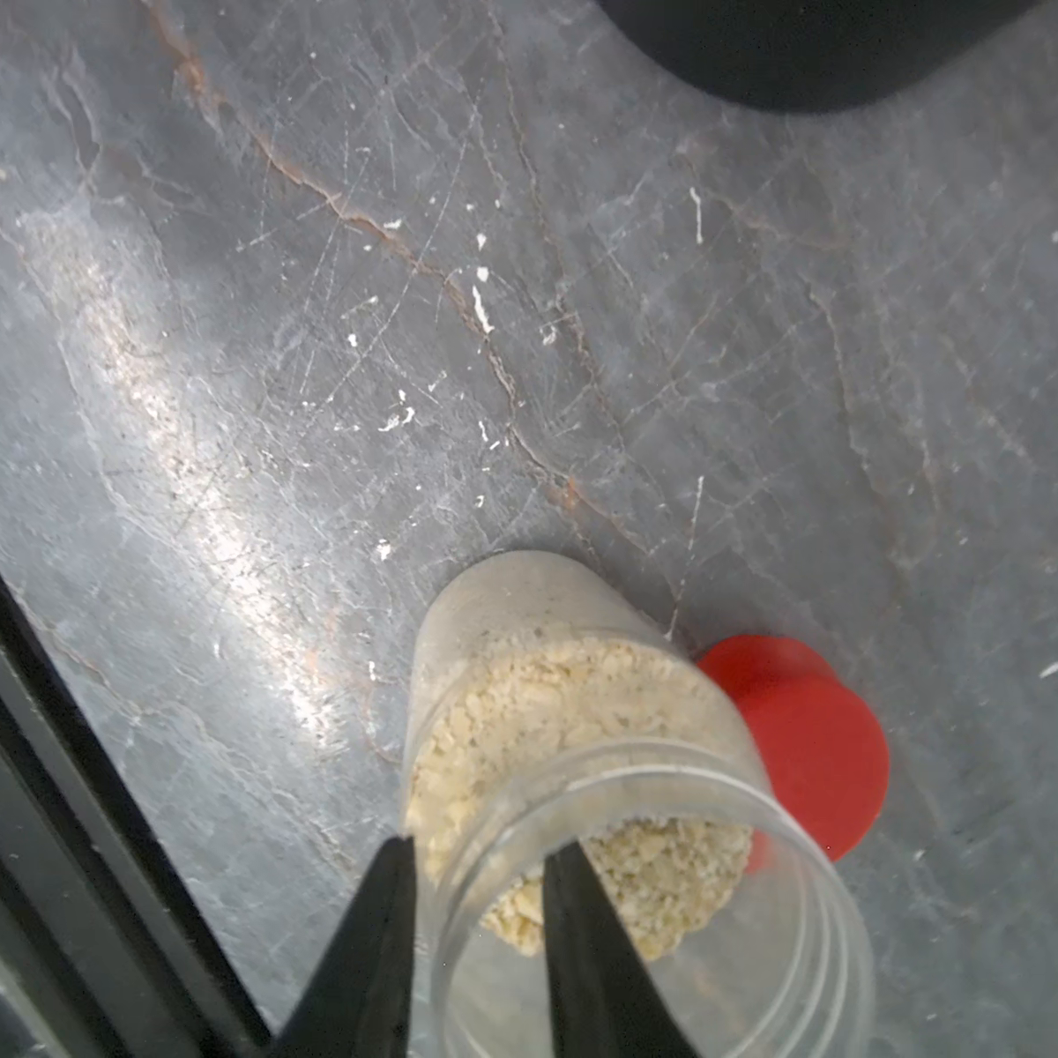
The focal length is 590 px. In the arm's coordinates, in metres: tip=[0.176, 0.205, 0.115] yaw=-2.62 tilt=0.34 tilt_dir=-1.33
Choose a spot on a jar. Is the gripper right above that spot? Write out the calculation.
Jar: pixel (628, 747)
Where the gripper would land: (482, 864)
Gap right in the image ≈ 0.024 m
Gap up in the image ≈ 0.016 m
Image right, in the arm's axes = (cos(yaw), sin(yaw)) = (cos(-2.62), sin(-2.62)) = (-0.867, -0.498)
Image up, in the arm's axes = (-sin(yaw), cos(yaw)) = (0.498, -0.867)
Move = gap right · image right + gap up · image up = 0.024 · (-0.867, -0.498) + 0.016 · (0.498, -0.867) = (-0.013, -0.026) m
New position = tip + move = (0.176, 0.205) + (-0.013, -0.026) = (0.163, 0.179) m
Distance to move = √((-0.013)² + (-0.026)²) = 0.029 m
Lined up (within 0.02 m)? 0.029 ≥ 0.02, so no
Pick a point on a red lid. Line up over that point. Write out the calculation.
Red lid: pixel (809, 721)
Where the gripper would land: (482, 864)
Gap right in the image ≈ 0.111 m
Gap up in the image ≈ -0.019 m (measured parallel to the ground, though from here the point appears above the landing spot)
Image right, in the arm's axes = (cos(yaw), sin(yaw)) = (cos(-2.62), sin(-2.62)) = (-0.867, -0.498)
Image up, in the arm's axes = (-sin(yaw), cos(yaw)) = (0.498, -0.867)
Move = gap right · image right + gap up · image up = 0.111 · (-0.867, -0.498) + (-0.019) · (0.498, -0.867) = (-0.106, -0.039) m
New position = tip + move = (0.176, 0.205) + (-0.106, -0.039) = (0.070, 0.166) m
Distance to move = √((-0.106)² + (-0.039)²) = 0.113 m
Already lined up (within 0.02 m)? 0.113 ≥ 0.02, so no
